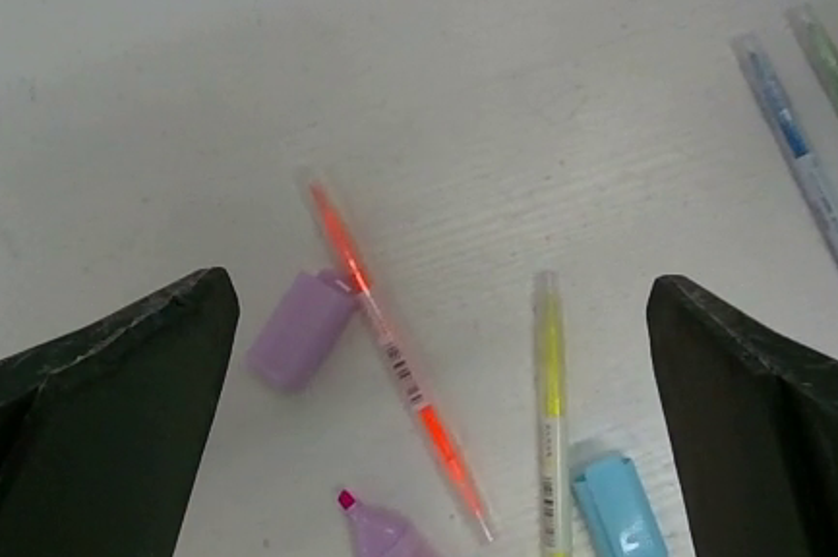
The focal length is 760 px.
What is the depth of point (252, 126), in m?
0.302
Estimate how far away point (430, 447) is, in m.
0.285
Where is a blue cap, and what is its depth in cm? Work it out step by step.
Position in the image: (618, 507)
Edge pixels: (589, 530), (651, 506)
Size in the image = sqrt((651 - 589)^2 + (530 - 506)^2) = 66 px
True size ≈ 2.4 cm
Depth = focal length * true size / size in the image = 760 * 2.4 / 66 = 27.6 cm
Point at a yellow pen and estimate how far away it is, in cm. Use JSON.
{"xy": [548, 469], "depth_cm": 27.9}
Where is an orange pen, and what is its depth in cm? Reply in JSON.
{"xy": [393, 362], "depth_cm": 28.9}
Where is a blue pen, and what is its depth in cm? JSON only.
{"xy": [823, 198], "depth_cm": 29.6}
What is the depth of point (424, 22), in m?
0.309
